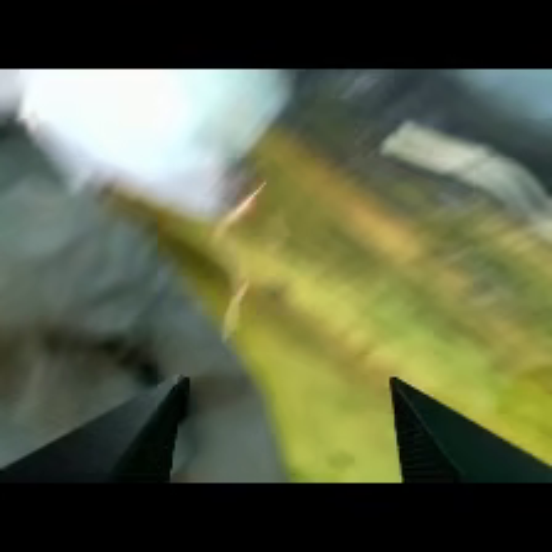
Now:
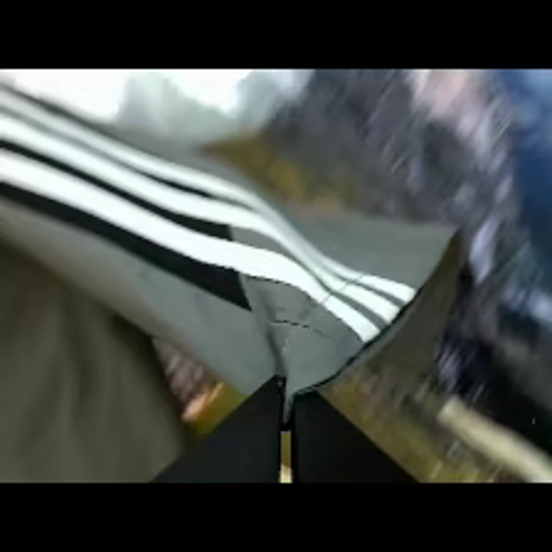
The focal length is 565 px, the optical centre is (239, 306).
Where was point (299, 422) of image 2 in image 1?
on the gripper
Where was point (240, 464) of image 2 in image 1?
on the gripper
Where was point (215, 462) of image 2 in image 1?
on the gripper
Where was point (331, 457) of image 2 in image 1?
on the gripper
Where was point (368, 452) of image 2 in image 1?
on the gripper
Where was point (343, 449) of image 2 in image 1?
on the gripper
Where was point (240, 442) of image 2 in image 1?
on the gripper
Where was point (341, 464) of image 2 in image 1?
on the gripper
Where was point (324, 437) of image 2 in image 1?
on the gripper
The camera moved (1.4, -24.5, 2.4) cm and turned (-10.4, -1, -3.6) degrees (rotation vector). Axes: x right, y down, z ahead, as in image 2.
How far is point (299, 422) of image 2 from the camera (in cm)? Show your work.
In image 1: it moves with the camera, so can't triangulate
Depth by eye ≈ 13.5 cm
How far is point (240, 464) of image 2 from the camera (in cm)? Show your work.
In image 1: it moves with the camera, so can't triangulate
Depth by eye ≈ 11.0 cm
